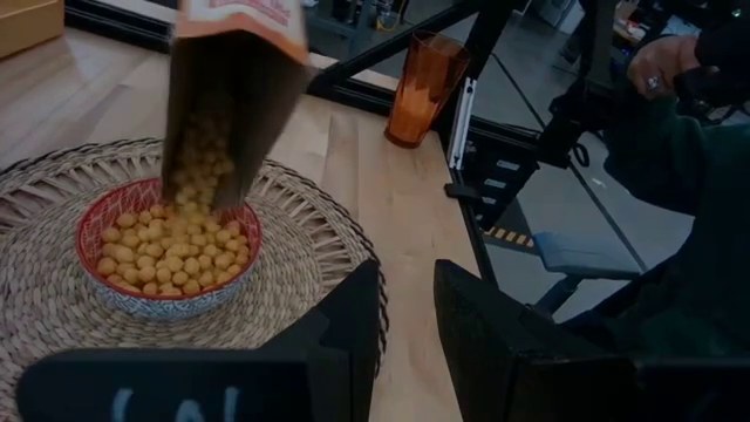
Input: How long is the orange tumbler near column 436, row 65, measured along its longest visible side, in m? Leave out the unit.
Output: 0.17
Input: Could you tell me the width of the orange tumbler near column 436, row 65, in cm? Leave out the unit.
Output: 7
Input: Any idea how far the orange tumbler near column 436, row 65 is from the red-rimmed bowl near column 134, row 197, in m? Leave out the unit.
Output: 0.40
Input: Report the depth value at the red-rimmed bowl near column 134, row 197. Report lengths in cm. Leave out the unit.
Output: 29
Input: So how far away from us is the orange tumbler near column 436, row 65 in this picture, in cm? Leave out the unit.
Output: 52
